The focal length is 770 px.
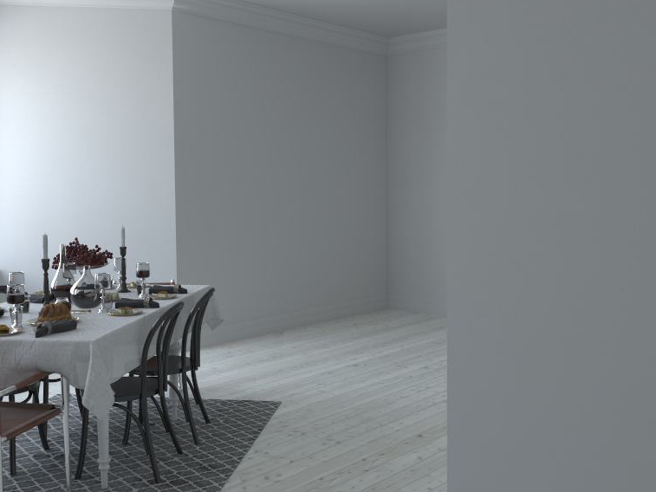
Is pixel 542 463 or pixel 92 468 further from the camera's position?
pixel 92 468

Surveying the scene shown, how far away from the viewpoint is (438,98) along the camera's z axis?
9.11 metres

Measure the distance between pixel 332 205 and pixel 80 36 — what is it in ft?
11.1

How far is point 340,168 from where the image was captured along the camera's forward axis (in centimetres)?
891

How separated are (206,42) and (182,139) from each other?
3.22 feet

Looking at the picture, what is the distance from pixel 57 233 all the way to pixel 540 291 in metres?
6.06

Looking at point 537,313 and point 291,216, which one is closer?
point 537,313

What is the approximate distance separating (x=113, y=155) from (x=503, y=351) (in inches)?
233

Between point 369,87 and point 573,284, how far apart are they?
8.11m

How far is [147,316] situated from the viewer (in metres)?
4.06

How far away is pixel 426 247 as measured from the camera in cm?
935

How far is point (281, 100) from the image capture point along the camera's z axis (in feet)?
26.6

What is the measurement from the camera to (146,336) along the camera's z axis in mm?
4048

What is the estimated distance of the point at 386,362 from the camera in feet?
22.0

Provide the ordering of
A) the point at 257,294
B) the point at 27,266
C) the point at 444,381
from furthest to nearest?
the point at 257,294 → the point at 27,266 → the point at 444,381

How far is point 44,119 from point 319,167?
3.08m

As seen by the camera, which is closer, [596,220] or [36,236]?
[596,220]

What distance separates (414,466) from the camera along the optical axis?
4.20m

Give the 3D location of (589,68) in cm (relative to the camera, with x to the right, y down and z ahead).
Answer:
(47, -32, 140)

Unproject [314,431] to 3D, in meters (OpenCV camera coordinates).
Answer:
(-0.09, 1.15, 4.80)

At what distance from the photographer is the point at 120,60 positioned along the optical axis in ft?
22.5

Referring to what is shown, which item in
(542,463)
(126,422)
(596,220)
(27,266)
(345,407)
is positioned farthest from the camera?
(27,266)

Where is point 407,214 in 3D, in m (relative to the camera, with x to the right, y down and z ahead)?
(0.98, -0.39, 9.49)
